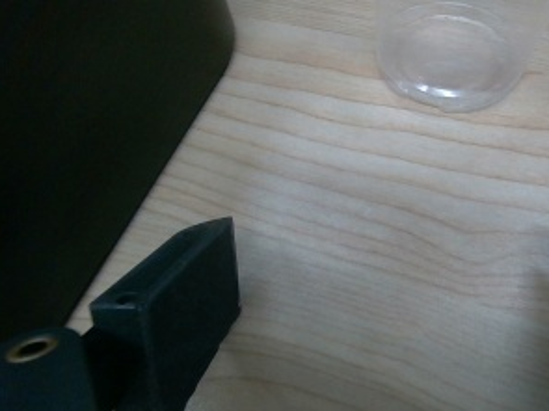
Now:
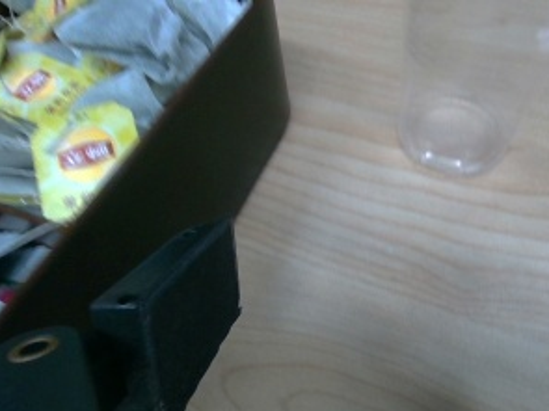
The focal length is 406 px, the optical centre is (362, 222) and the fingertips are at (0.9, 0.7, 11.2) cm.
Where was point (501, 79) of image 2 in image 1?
out of view
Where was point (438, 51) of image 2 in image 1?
out of view
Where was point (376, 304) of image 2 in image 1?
[349, 286]
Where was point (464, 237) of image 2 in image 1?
[469, 189]
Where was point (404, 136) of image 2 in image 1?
[386, 64]
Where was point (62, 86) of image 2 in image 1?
out of view
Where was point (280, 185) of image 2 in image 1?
[219, 133]
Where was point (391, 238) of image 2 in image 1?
[369, 196]
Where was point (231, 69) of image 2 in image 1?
out of view
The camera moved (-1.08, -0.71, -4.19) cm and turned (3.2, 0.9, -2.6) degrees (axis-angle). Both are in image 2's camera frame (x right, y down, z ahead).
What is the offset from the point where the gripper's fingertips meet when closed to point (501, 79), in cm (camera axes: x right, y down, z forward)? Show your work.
Match in image 1: out of view, so can't triangulate
Depth by eye ≈ 12.5 cm
Right of the camera = (x - centre x) · depth / focal length = (501 - 362) · 12.5 / 406 = 4.3 cm
Down from the camera = (y - centre y) · depth / focal length = (79 - 222) · 12.5 / 406 = -4.4 cm
Offset = (right, down, depth) - fingertips = (4.3, -4.4, 12.5) - (0.9, 0.7, 11.2) = (3.4, -5.1, 1.3) cm
Between the fingers? no
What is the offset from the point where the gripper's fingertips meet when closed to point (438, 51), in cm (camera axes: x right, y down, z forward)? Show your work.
Match in image 1: out of view, so can't triangulate
Depth by eye ≈ 12.4 cm
Right of the camera = (x - centre x) · depth / focal length = (438 - 362) · 12.4 / 406 = 2.3 cm
Down from the camera = (y - centre y) · depth / focal length = (51 - 222) · 12.4 / 406 = -5.2 cm
Offset = (right, down, depth) - fingertips = (2.3, -5.2, 12.4) - (0.9, 0.7, 11.2) = (1.4, -5.9, 1.2) cm
Between the fingers? no
